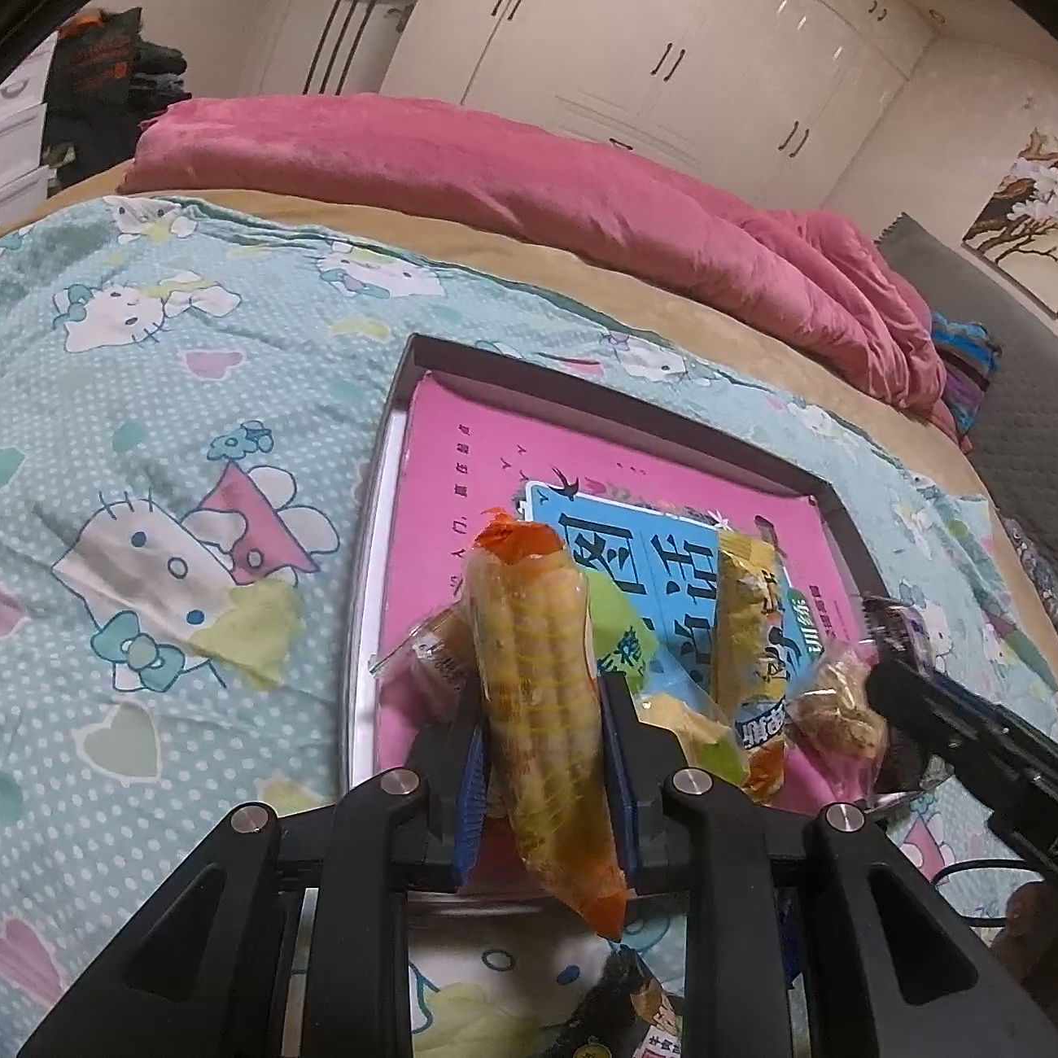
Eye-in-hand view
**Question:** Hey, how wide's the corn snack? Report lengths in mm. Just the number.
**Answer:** 22

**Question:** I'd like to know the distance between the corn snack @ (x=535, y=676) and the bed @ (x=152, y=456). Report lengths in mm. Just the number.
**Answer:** 178

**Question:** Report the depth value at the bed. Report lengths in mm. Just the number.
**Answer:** 151

